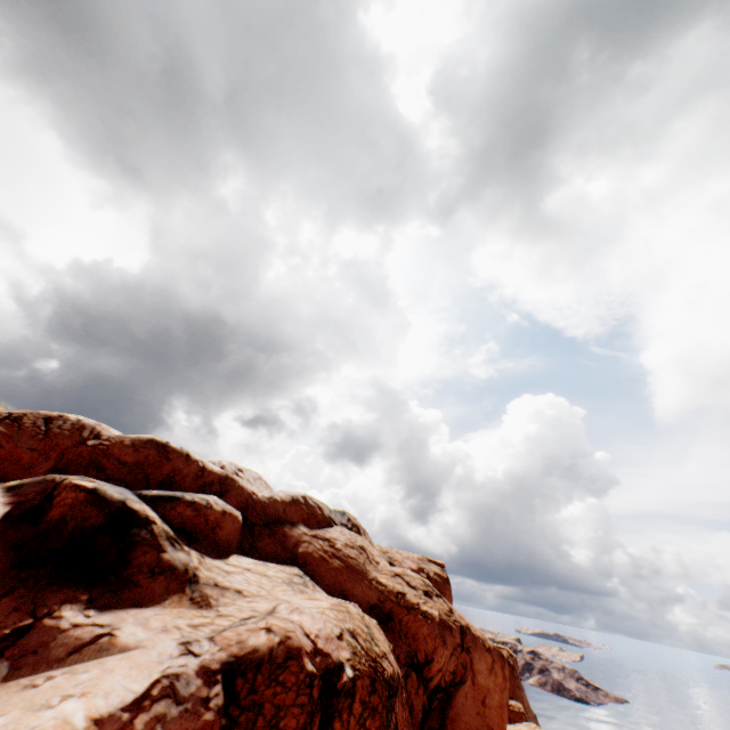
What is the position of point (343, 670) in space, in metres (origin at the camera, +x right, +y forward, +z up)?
(-0.86, 14.89, -12.45)

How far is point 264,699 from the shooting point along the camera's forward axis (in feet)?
41.8

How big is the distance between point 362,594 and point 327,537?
5.10 metres

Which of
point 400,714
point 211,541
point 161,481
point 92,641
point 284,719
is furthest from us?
point 161,481

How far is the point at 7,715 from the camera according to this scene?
33.2 feet

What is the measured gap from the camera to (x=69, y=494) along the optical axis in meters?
18.3

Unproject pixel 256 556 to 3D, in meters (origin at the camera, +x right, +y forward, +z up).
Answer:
(-7.52, 25.20, -13.19)

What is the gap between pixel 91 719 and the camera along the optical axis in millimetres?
9945

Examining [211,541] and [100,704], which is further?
[211,541]

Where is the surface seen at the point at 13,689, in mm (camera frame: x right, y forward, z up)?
(-11026, 11438, -10169)

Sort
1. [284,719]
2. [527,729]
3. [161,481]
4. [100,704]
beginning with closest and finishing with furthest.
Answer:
[100,704], [284,719], [161,481], [527,729]

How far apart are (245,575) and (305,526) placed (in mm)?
10090

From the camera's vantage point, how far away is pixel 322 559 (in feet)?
90.2

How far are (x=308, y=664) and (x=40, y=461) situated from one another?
2107 cm

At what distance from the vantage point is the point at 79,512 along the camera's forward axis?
18172 mm

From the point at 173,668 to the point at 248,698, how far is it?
9.03 ft

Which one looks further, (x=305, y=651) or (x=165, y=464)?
(x=165, y=464)

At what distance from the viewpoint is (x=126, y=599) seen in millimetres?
15922

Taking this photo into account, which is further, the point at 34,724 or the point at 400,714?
the point at 400,714

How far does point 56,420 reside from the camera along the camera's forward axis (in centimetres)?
2542

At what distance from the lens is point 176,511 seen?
21859 millimetres

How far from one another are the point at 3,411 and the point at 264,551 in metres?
19.6

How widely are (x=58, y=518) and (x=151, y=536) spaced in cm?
435
